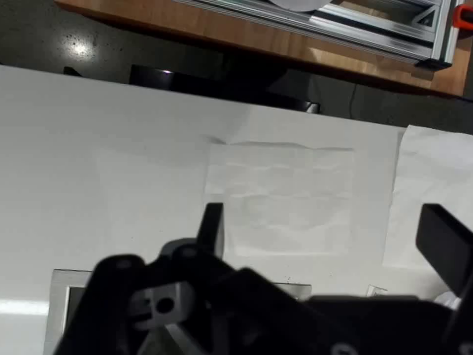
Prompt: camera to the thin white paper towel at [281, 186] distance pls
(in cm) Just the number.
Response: 42.3

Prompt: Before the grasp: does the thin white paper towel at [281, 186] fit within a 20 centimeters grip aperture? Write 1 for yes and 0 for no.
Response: 1

